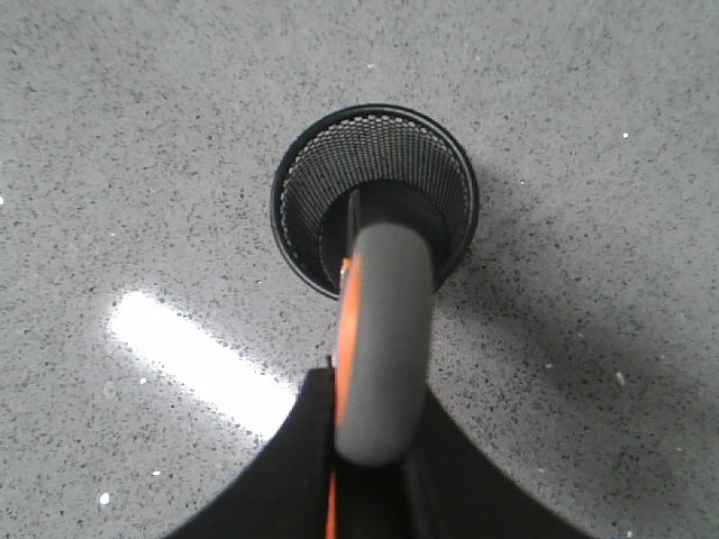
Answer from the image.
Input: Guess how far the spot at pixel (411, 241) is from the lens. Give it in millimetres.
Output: Approximately 75 millimetres
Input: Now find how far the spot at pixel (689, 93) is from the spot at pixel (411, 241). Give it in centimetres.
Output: Approximately 33.5 centimetres
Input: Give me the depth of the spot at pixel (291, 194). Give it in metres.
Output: Approximately 0.254 metres
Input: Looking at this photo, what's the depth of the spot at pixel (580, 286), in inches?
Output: Approximately 12.5 inches
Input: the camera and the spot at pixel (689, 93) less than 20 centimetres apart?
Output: No
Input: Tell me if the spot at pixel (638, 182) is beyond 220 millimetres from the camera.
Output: Yes
